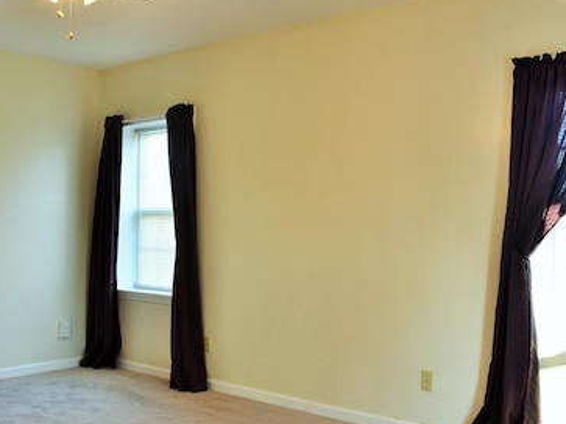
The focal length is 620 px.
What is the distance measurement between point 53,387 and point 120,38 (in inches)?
102

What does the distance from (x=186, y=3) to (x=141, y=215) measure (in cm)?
207

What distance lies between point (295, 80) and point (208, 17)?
26.8 inches

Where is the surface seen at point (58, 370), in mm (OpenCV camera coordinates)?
(-1859, 1320, 5206)

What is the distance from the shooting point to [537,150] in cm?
304

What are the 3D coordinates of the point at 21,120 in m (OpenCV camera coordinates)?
(-2.09, -0.73, 5.13)

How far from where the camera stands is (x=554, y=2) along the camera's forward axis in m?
3.13

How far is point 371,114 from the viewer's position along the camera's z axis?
3.76 metres

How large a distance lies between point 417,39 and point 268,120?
118cm

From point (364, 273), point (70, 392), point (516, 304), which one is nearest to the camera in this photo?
point (516, 304)

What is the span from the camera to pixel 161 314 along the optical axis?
500 cm

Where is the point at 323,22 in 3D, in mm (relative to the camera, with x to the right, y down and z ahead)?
(266, -1213, 4015)

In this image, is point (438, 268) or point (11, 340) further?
point (11, 340)

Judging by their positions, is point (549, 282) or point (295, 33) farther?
point (295, 33)

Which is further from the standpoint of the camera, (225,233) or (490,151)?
(225,233)

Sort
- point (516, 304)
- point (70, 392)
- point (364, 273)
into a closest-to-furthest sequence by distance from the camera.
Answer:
1. point (516, 304)
2. point (364, 273)
3. point (70, 392)

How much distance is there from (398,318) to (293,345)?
825 millimetres

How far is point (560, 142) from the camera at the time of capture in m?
3.00

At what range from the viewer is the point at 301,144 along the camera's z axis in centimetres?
410

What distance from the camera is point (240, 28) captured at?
429cm

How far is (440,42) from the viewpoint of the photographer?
350 cm

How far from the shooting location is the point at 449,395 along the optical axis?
3.37 metres

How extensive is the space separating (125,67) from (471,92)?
3.15 meters
